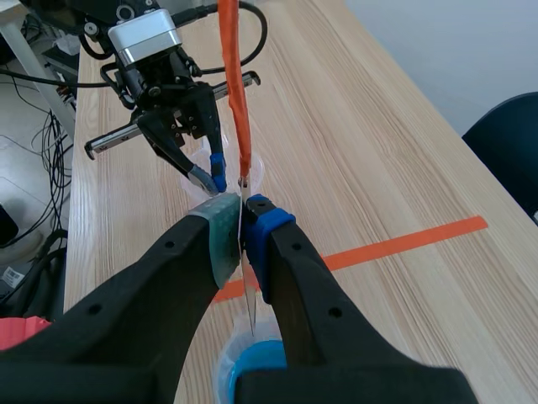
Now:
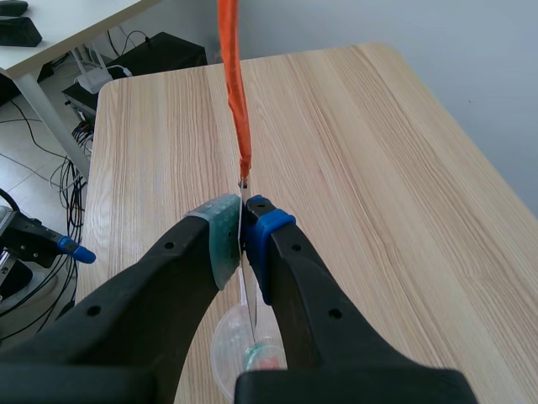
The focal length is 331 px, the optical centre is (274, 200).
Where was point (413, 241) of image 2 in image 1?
[346, 134]
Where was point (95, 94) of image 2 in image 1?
[74, 57]
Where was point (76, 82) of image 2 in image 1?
[55, 45]
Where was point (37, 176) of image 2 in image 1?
[17, 146]
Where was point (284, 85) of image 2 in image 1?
[246, 28]
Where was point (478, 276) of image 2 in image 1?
[395, 155]
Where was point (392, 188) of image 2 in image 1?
[332, 99]
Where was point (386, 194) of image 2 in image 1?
[327, 104]
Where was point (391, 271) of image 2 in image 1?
[327, 153]
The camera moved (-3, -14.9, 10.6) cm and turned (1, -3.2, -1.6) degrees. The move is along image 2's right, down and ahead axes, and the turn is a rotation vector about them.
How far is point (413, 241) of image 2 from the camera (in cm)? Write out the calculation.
Match in image 1: (346, 134)
Lens distortion: small
Without the rotation = (346, 134) rotated by (-1, 3.2, 1.6) degrees = (367, 141)
Shift in y = 141 - 241 = -100 px
Pixels from centre = 141 - 200 = -59 px
Depth = (focal length · move down - pixels from centre · move ahead) / shift = (331 · (-14.9) - (-59) · 10.6) / (-100) = (-4931.9 - (-625.4)) / (-100) = -4306.5 / (-100) = 43.1 cm
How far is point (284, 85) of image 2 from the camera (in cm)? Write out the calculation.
Match in image 1: (246, 28)
Lens distortion: small
Without the rotation = (246, 28) rotated by (-1, 3.2, 1.6) degrees = (269, 35)
Shift in y = 35 - 85 = -50 px
Pixels from centre = 35 - 200 = -165 px
Depth = (focal length · move down - pixels from centre · move ahead) / shift = (331 · (-14.9) - (-165) · 10.6) / (-50) = (-4931.9 - (-1749)) / (-50) = -3182.9 / (-50) = 63.7 cm
